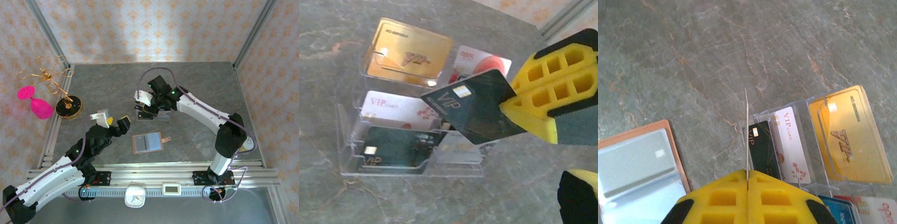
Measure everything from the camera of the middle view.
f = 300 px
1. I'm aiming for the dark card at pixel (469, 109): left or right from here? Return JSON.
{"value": "right"}
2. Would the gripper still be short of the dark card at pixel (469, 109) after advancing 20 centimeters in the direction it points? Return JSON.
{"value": false}
